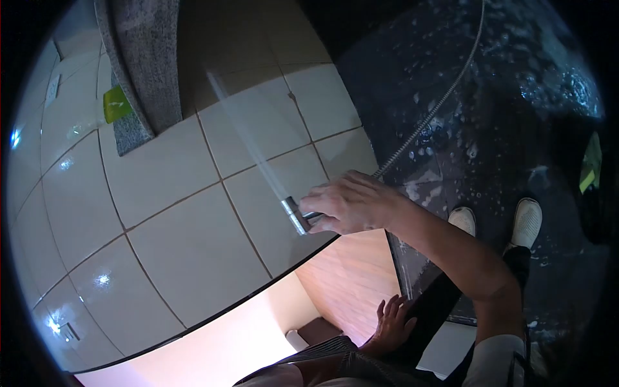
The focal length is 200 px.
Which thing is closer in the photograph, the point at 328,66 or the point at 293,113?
the point at 293,113

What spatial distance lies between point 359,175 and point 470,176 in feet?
1.633

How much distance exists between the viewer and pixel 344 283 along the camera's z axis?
4.732 ft

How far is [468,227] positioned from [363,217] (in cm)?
53.7

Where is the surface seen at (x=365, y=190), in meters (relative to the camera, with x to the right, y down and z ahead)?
(0.065, -0.005, 0.241)

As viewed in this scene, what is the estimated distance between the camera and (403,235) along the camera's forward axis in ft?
0.742

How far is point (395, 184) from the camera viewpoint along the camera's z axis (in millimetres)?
731

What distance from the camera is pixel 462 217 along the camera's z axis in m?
0.517

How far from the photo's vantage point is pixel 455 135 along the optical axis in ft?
1.557

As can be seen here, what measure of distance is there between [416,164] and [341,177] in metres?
0.513

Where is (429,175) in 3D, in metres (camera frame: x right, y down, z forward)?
(0.412, -0.069, 0.610)

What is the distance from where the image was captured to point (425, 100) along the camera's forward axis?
500 mm

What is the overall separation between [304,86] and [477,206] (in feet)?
2.328

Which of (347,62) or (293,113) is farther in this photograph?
(347,62)

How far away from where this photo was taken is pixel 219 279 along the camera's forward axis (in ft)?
1.625

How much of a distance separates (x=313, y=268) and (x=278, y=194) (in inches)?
64.72

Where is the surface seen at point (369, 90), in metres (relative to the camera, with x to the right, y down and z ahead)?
(0.212, -0.385, 0.639)

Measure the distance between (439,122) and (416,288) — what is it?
0.850 m

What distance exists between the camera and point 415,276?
874 mm

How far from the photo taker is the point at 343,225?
24.6cm
